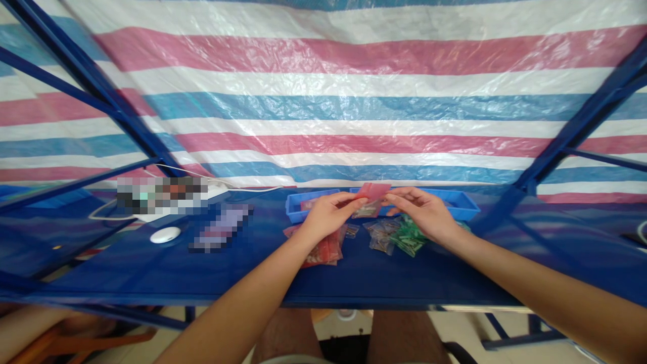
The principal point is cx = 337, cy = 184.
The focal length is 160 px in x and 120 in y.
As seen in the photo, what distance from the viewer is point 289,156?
51.8 cm

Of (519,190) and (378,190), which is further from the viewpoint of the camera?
(519,190)

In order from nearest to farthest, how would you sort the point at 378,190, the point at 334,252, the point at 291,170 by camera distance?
the point at 334,252 → the point at 378,190 → the point at 291,170

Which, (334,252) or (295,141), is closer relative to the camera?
(334,252)

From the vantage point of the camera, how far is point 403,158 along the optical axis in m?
0.555

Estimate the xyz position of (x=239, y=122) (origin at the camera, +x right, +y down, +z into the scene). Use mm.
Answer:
(-257, -216, 432)

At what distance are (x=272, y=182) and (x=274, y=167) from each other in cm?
8.9

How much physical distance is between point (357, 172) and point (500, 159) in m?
0.439

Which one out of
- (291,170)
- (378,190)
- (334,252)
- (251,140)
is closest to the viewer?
(334,252)

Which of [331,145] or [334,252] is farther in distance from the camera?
[331,145]

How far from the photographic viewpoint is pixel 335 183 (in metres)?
0.597

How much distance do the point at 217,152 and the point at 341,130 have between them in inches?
16.98

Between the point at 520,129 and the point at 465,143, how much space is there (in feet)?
0.393

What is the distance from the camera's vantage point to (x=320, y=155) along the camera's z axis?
536mm

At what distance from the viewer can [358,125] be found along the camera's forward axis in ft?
1.566

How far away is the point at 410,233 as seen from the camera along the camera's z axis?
350 mm

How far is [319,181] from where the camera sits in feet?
1.934

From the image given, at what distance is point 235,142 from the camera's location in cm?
51.4

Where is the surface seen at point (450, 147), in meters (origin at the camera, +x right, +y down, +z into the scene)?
(0.366, -0.158, 0.531)

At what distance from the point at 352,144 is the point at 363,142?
0.116 ft

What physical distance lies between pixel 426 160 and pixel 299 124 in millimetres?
438

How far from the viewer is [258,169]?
595 mm

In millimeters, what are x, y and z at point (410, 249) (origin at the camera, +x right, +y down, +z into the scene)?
(144, 169, 324)
